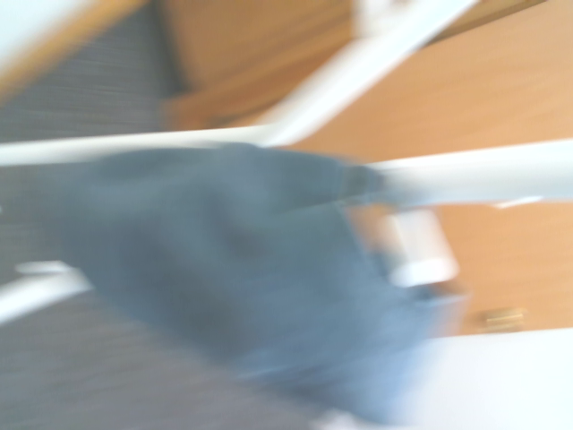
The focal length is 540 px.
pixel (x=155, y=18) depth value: 1.77 metres
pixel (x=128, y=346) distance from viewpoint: 1.43 metres
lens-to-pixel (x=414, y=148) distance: 1.47 metres
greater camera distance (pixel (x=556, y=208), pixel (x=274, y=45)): pixel (x=274, y=45)
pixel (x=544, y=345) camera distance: 1.51 metres
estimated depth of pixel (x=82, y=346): 1.33 metres
